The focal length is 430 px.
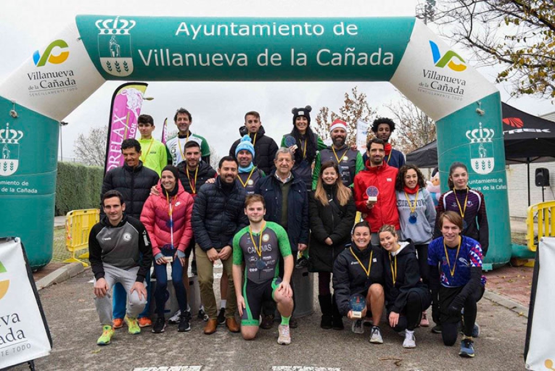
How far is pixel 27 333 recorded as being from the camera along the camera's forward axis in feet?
11.8

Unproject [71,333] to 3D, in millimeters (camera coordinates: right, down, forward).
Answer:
(-2270, 1634, 4762)

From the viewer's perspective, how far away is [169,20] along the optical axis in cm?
644

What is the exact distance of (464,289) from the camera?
4.10 m

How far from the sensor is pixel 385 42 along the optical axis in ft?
21.0

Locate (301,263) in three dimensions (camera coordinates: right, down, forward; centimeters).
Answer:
(29, 95, 521)

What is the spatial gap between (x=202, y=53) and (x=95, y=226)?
311 cm

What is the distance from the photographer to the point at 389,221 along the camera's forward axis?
4.91m

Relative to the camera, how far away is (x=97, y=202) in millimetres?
26953

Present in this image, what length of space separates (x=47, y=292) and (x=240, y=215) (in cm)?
397

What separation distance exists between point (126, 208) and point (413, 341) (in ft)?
11.6

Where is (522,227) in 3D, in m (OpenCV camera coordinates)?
(8.81, 1.51, 15.55)

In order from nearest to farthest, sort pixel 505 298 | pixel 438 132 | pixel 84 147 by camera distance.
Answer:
pixel 505 298, pixel 438 132, pixel 84 147

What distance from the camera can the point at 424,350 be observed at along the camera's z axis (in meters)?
4.11

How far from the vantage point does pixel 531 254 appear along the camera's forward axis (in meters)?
7.52

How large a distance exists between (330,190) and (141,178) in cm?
226

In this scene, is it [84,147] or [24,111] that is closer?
[24,111]

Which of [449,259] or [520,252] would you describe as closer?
[449,259]

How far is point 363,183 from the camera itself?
200 inches

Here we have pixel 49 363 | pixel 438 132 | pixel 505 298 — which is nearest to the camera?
pixel 49 363

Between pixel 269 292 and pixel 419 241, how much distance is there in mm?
1754

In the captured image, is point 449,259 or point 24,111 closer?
point 449,259

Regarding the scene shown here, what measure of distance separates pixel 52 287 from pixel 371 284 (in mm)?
5450
